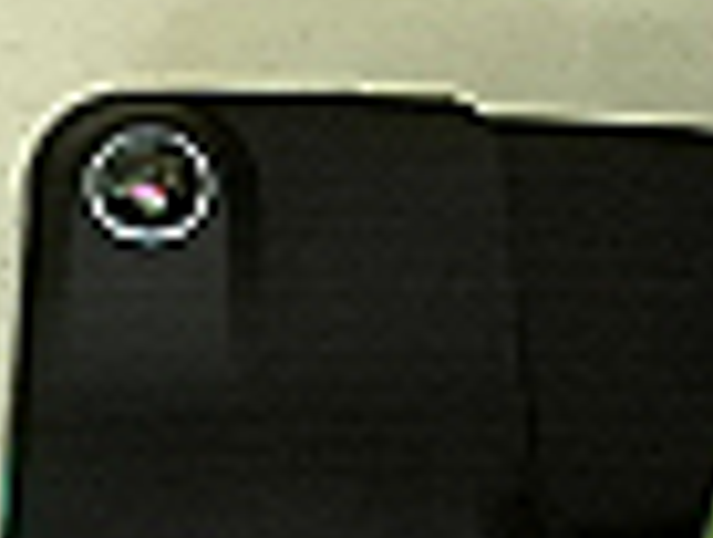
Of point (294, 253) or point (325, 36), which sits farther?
point (325, 36)

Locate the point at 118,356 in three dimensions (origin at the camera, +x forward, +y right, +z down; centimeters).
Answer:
(44.3, -10.2, 3.8)

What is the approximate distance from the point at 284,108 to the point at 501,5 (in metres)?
0.43

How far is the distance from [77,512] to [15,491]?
2.6 centimetres

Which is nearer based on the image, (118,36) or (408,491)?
(408,491)

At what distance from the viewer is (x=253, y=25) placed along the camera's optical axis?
0.80 metres

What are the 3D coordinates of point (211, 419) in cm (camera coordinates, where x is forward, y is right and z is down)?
(43.9, -6.2, 6.7)

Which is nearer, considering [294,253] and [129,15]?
[294,253]

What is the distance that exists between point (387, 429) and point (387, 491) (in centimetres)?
2.8

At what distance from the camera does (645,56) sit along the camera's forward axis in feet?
2.82

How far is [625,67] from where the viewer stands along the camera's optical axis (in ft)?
2.80

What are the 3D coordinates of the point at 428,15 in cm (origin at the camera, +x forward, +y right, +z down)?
(83.1, 6.5, -22.5)

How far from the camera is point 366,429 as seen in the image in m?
0.44

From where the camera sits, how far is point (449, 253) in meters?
0.47

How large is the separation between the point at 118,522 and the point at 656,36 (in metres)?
0.67

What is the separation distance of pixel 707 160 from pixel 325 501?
12.64 inches

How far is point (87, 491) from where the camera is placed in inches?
16.84

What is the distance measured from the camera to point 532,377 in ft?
1.61

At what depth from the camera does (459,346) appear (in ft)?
1.49

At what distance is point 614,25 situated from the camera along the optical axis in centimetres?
86.0

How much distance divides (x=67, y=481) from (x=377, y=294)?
154mm
